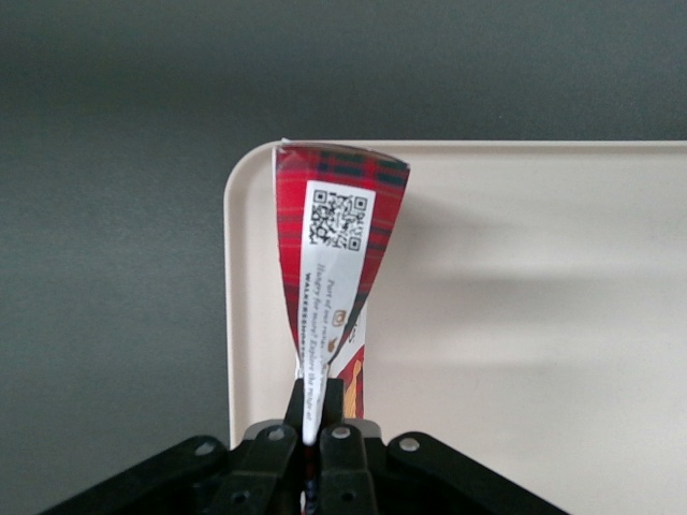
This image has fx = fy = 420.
* **can see the red cookie box:** yes
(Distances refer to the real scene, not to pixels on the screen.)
* **Euclidean distance the point at <140, 229> to the point at <652, 453>:** 338 mm
* **the point at <104, 340> camera range:** 247 mm
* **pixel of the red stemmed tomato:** not visible
